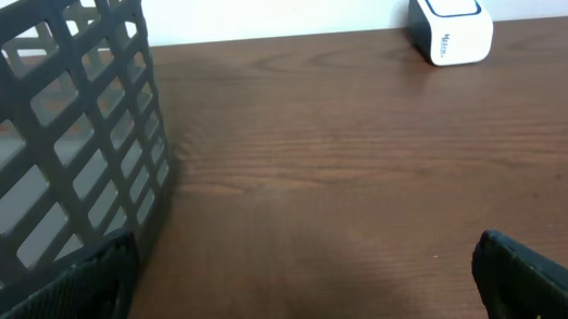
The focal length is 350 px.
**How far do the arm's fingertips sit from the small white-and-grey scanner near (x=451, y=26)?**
43.6 cm

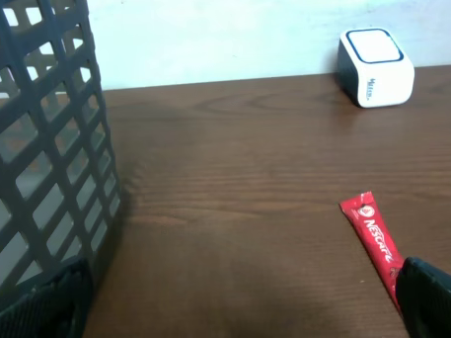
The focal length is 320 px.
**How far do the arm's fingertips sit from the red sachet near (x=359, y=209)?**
24.7 cm

